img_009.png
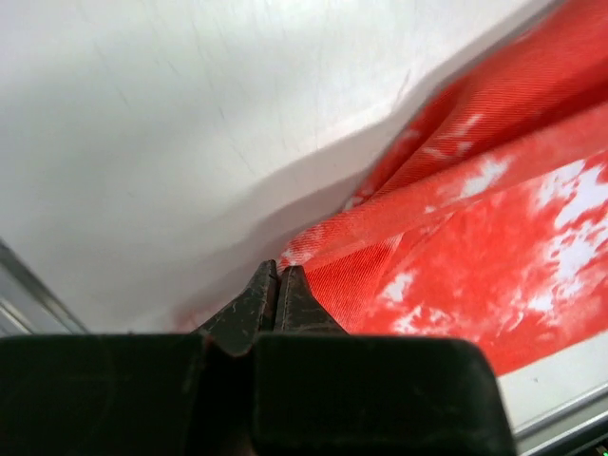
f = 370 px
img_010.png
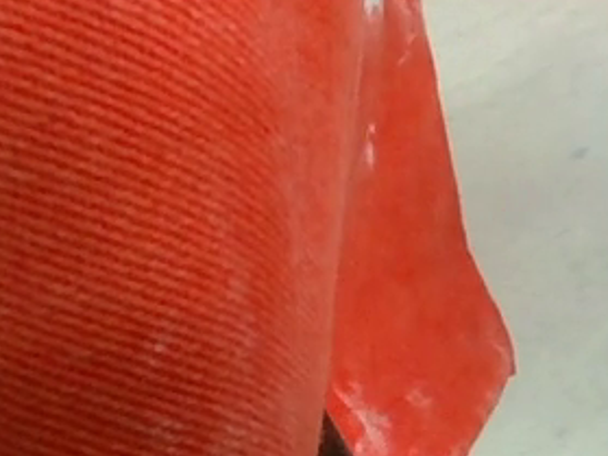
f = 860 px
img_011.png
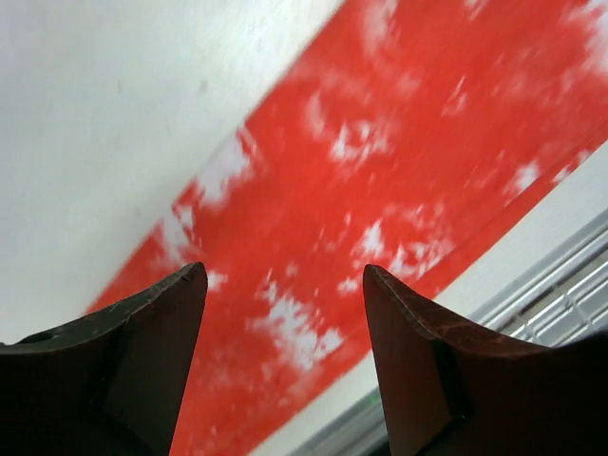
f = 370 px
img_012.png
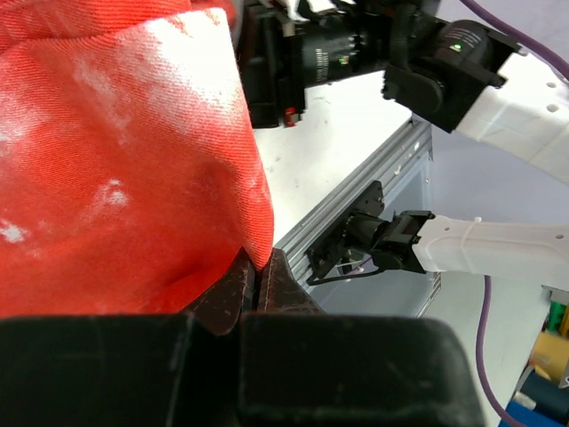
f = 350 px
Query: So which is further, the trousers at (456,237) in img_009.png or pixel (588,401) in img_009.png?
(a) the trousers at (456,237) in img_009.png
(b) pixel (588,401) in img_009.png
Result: (b) pixel (588,401) in img_009.png
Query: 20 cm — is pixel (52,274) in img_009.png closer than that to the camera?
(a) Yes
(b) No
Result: (a) Yes
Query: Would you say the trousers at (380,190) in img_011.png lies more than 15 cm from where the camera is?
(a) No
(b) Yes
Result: (b) Yes
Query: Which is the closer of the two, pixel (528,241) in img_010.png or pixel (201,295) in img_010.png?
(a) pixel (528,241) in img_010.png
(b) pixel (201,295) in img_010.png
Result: (b) pixel (201,295) in img_010.png
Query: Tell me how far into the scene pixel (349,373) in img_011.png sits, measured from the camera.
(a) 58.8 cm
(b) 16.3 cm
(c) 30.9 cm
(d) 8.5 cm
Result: (c) 30.9 cm
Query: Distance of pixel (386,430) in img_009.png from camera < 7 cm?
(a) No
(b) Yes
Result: (b) Yes
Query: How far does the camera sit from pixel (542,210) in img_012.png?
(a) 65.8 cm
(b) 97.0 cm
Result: (a) 65.8 cm
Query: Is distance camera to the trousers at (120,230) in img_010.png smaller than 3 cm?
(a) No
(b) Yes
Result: (a) No
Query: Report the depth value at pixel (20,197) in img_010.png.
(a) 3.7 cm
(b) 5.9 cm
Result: (b) 5.9 cm
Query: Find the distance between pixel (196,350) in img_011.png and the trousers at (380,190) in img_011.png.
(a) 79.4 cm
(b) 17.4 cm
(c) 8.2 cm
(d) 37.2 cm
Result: (b) 17.4 cm
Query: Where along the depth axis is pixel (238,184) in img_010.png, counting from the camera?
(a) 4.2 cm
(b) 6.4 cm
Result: (b) 6.4 cm
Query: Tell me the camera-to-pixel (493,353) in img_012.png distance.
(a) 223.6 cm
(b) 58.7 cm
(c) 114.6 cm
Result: (a) 223.6 cm
